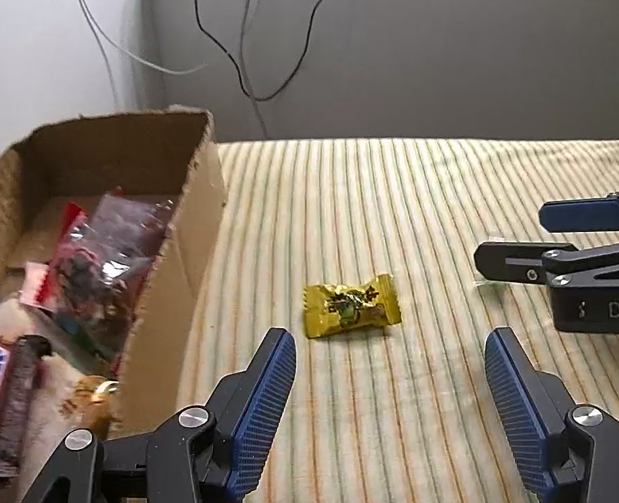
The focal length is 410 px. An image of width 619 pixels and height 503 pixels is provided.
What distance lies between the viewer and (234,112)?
66.2 cm

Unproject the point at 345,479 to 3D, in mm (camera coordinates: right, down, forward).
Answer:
(11, 93, 151)

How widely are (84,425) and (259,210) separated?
17.7 cm

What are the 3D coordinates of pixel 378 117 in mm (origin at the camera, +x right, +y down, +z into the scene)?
(111, -224, 660)

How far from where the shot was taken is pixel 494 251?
17.7cm

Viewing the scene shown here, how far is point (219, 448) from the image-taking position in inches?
2.99

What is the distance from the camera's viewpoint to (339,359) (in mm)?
193

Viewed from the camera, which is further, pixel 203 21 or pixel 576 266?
pixel 203 21

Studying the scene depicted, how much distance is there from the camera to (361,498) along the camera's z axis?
144mm

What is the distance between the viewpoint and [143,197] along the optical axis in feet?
0.932

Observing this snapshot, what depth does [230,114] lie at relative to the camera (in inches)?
26.18

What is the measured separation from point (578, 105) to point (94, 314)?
783 mm

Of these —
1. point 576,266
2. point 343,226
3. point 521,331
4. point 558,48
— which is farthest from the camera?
point 558,48

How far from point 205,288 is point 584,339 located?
0.693 ft

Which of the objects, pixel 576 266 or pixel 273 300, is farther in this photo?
pixel 273 300

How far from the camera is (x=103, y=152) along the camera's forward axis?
26.8 cm

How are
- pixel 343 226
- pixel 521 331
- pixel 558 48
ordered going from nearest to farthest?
pixel 521 331 < pixel 343 226 < pixel 558 48

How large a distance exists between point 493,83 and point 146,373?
0.665m

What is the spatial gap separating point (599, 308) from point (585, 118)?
28.03 inches

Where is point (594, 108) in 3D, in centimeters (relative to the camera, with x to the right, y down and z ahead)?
(52.0, -26.7, 60.3)

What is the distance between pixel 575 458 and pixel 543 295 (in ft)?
0.551

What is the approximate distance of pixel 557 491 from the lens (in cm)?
5.8

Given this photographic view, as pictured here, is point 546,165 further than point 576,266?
Yes
